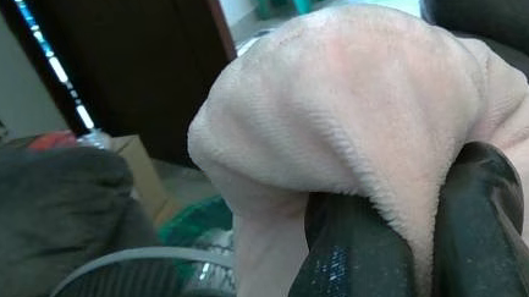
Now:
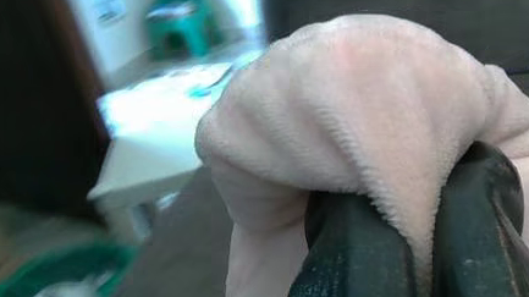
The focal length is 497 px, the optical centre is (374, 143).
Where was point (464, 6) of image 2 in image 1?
out of view
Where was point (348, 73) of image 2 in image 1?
moved
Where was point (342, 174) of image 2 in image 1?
moved
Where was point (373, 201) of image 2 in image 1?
moved
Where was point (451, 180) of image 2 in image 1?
on the gripper
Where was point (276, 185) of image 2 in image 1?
on the gripper
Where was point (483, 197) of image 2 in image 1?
on the gripper
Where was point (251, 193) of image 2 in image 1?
on the gripper
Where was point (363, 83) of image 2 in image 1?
moved
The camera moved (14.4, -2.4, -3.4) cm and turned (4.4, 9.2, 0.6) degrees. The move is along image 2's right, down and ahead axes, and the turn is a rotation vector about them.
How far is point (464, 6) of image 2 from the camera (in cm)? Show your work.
Match in image 1: out of view, so can't triangulate
Depth ≈ 84.8 cm
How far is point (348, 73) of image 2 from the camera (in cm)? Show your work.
Match in image 1: it moved, so can't triangulate
Depth ≈ 7.6 cm
